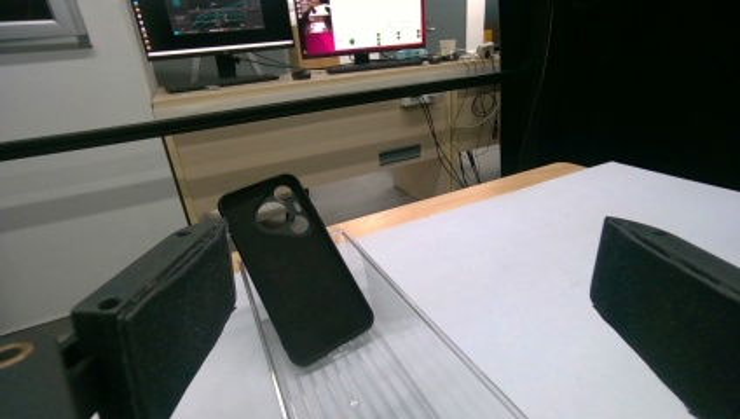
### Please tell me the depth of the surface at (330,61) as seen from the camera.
191.2 centimetres

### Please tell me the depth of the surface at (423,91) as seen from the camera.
127.7 centimetres

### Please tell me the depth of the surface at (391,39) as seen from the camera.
182.4 centimetres

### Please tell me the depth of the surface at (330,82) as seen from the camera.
144.1 centimetres

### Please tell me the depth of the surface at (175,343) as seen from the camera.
6.7 centimetres

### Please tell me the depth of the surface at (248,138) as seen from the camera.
140.9 centimetres

